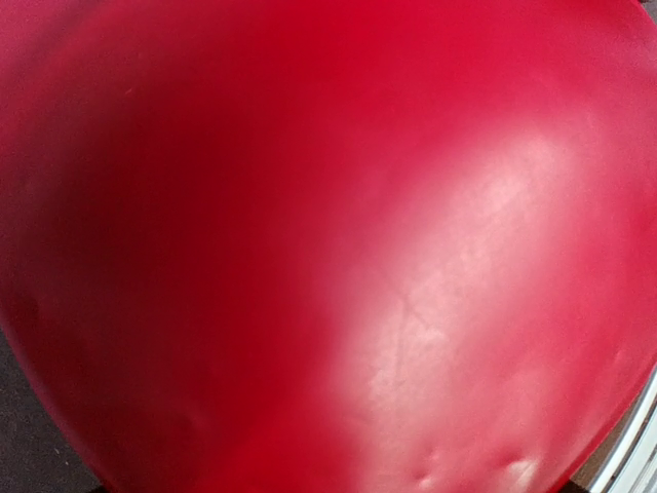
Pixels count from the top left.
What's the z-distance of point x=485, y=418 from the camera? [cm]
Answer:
about 4.8 centimetres
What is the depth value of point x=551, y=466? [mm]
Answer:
about 48 millimetres
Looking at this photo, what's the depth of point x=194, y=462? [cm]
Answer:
about 4.4 centimetres
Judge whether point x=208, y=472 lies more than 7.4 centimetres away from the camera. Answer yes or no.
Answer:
no
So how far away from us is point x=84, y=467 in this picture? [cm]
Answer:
about 8.5 centimetres
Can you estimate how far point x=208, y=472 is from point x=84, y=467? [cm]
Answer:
about 9.1 centimetres
